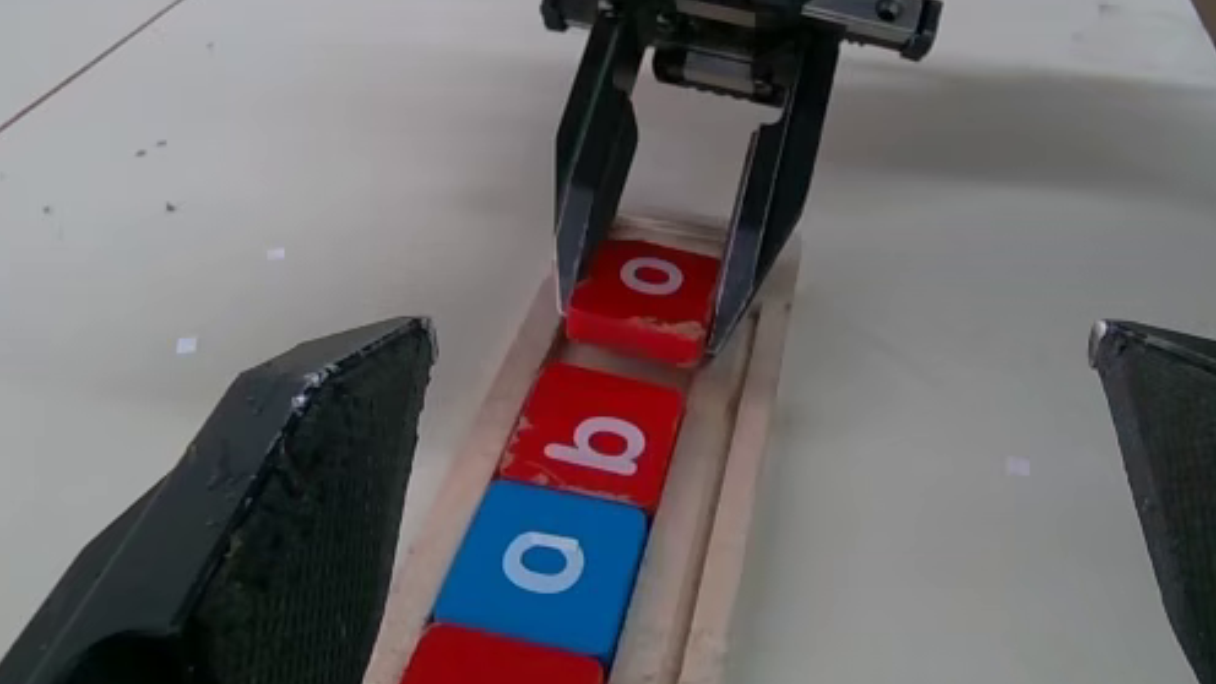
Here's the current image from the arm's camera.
[INFO] grip width for the small blue square block at column 543, row 572: 0.031 m
